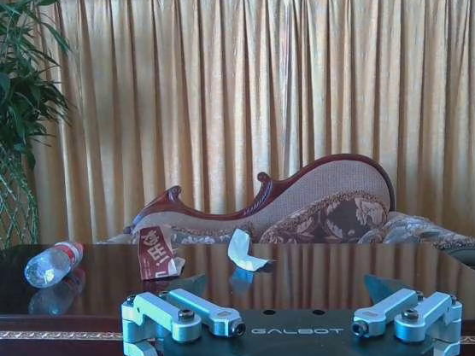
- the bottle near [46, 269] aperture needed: 0.061 meters
